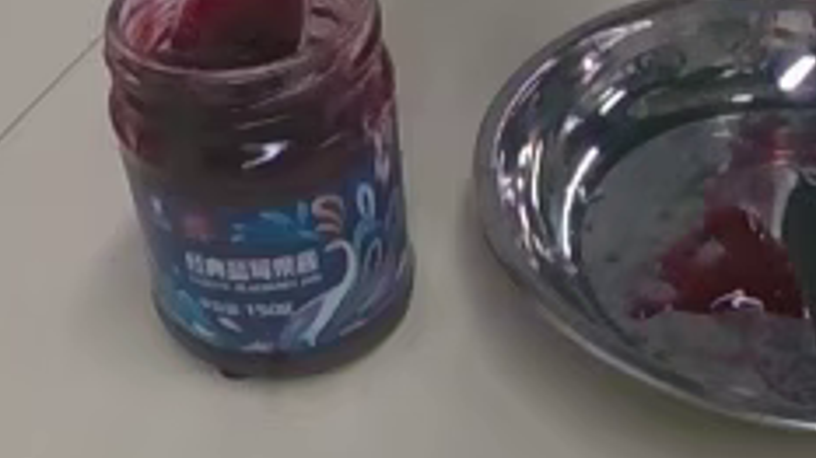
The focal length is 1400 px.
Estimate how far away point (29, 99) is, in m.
0.385
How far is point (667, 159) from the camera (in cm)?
30.9
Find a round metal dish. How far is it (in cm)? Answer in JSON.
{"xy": [677, 110], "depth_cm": 31.7}
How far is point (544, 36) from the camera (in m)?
0.369
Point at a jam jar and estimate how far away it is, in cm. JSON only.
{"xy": [264, 166], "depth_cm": 25.3}
